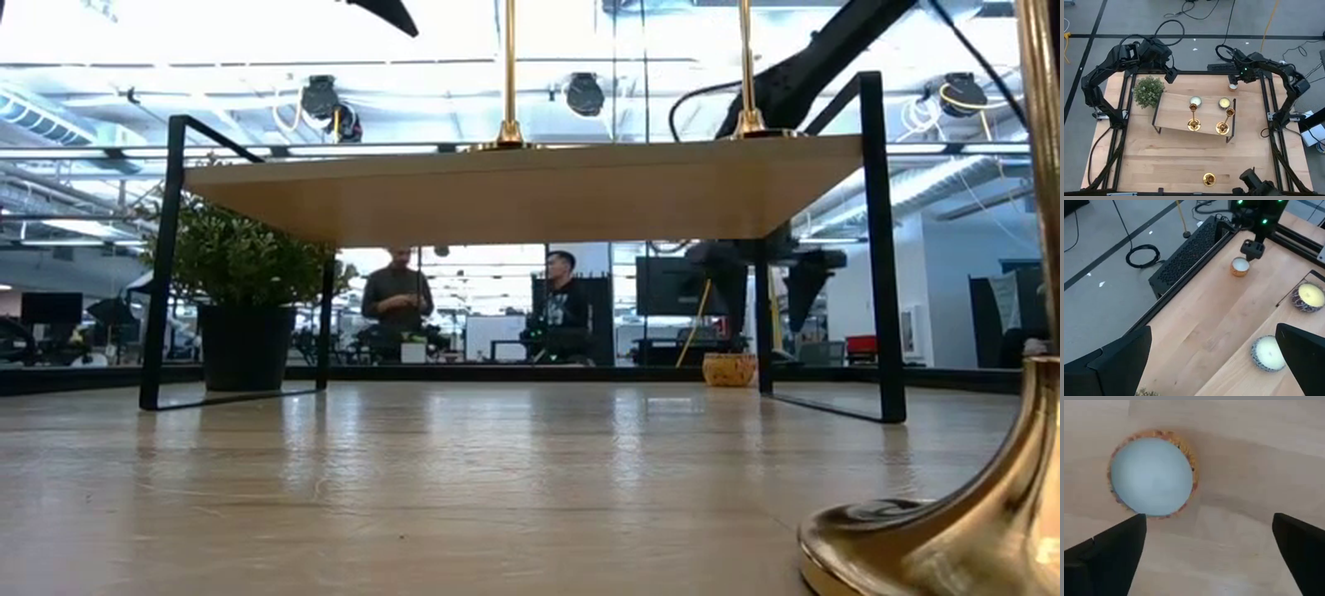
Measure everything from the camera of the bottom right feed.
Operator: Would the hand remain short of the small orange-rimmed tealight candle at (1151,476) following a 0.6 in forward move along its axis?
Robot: yes
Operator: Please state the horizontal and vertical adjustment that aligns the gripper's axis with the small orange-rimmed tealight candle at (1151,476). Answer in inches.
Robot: 1.4 in left, 0.7 in up
